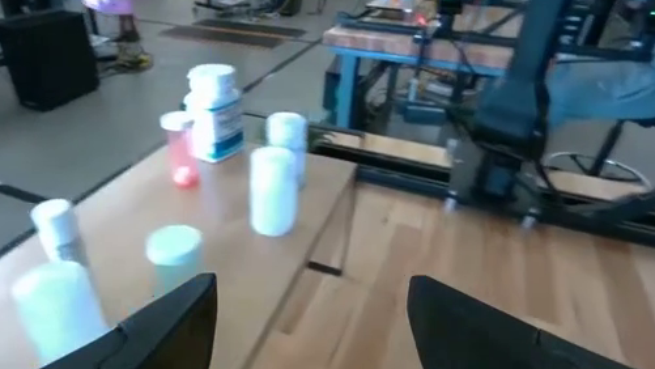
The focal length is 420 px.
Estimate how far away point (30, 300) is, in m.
0.18
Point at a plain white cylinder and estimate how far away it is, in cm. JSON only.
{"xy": [273, 190], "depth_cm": 30.5}
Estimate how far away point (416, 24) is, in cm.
166.9
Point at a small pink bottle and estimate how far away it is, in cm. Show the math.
Position in the image: (177, 149)
Endpoints: (174, 111), (184, 186)
Size in the image = sqrt((184 - 174)^2 + (186 - 111)^2) = 76 px
Real size: about 6.6 cm
Distance from the camera = focal length * real size / size in the image = 420 * 6.6 / 76 = 36.5 cm
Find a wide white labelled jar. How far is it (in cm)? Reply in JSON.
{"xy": [212, 109], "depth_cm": 39.1}
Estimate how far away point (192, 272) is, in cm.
22.5
